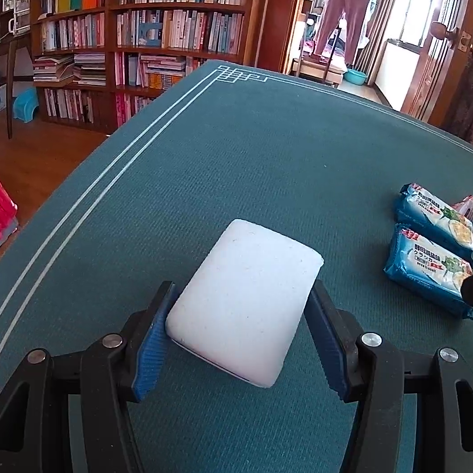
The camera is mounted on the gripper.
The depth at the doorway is 1.929 m.
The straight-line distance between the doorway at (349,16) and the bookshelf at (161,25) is 1.818 m.
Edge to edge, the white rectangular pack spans 0.044 m.
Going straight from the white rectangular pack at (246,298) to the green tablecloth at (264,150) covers 0.183 m.
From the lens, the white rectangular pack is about 0.099 m away.
